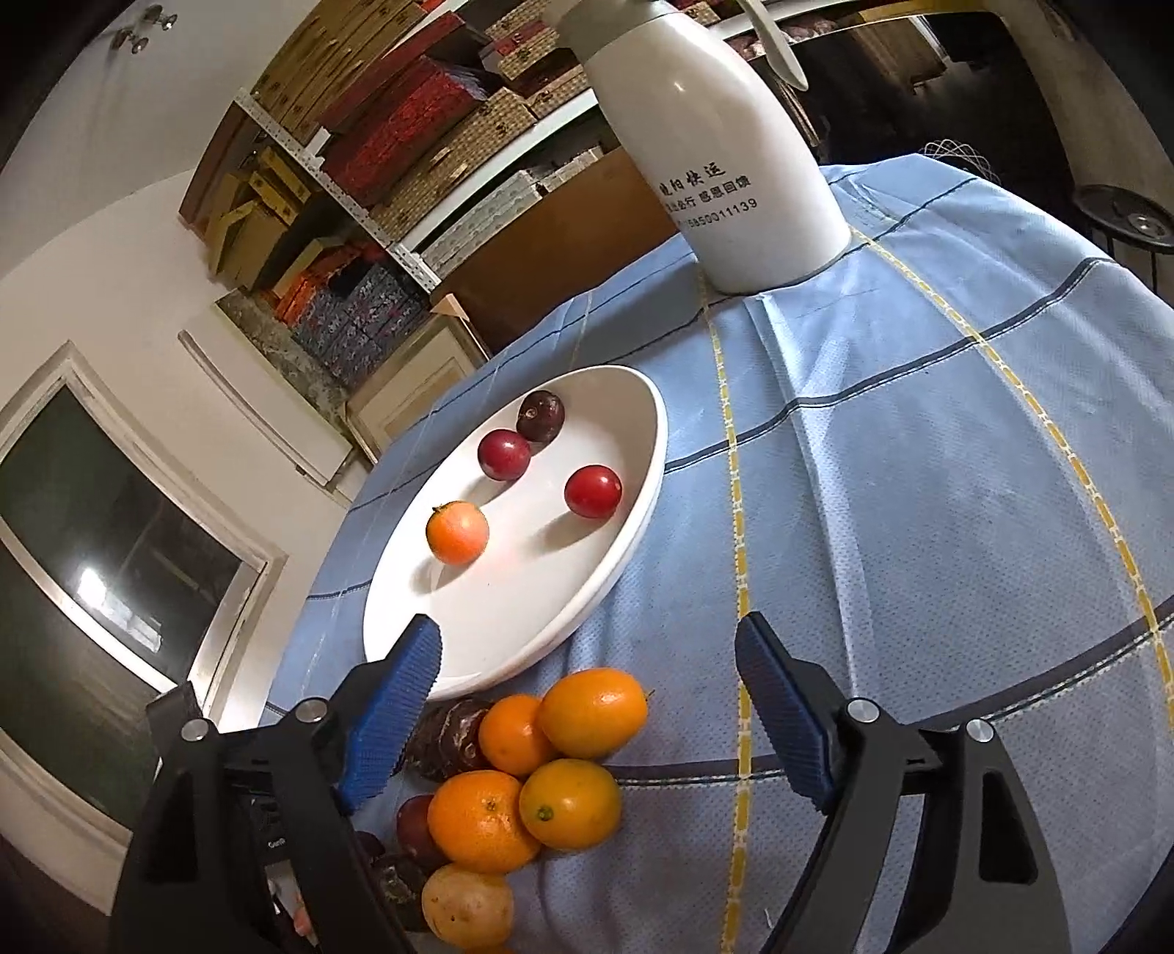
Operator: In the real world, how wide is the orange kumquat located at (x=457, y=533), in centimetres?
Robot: About 4.5 centimetres
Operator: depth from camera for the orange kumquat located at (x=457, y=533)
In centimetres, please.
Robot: About 29.4 centimetres
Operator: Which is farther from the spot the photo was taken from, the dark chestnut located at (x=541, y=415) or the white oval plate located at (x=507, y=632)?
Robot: The dark chestnut
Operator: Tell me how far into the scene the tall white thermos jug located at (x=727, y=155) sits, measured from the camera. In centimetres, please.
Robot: About 23.7 centimetres
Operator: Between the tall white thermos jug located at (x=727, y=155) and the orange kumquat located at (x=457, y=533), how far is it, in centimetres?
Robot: About 32.6 centimetres
